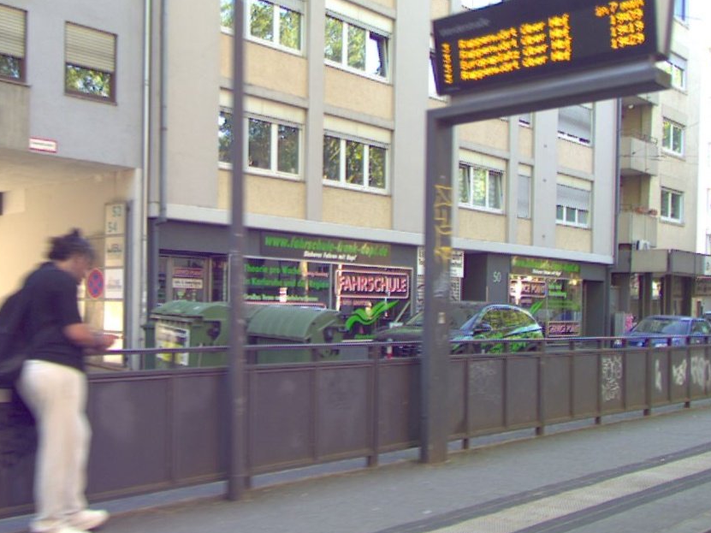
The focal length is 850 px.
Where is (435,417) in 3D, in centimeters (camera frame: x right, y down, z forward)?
(61, 118, 715)

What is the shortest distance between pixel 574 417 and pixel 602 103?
24698 mm

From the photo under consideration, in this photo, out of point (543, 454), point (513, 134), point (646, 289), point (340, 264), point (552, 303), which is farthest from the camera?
point (646, 289)

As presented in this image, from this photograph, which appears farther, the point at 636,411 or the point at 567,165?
the point at 567,165

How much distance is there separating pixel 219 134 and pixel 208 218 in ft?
5.72

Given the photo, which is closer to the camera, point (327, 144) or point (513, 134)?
point (327, 144)

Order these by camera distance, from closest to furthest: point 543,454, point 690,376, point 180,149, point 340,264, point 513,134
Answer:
point 543,454 < point 690,376 < point 180,149 < point 340,264 < point 513,134

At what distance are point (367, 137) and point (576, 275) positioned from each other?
13.1 m

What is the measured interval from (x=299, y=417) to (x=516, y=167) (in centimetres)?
2296

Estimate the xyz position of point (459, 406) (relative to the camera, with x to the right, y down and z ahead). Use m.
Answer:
(0.87, 1.20, 7.85)

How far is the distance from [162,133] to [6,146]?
324cm

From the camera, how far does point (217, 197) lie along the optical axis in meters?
17.9

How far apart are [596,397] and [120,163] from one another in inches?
391

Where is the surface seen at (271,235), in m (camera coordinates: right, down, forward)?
(-1.90, -0.68, 19.28)

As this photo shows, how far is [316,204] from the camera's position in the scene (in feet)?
66.7

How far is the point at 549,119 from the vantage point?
1173 inches

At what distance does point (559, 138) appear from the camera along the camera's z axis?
30382 millimetres

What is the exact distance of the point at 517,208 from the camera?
2802cm

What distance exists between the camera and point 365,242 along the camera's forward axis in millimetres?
22184

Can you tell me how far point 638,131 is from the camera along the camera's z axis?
37.4 metres

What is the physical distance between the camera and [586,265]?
32.3 meters

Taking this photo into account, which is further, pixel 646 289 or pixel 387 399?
pixel 646 289

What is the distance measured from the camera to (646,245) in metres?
34.3
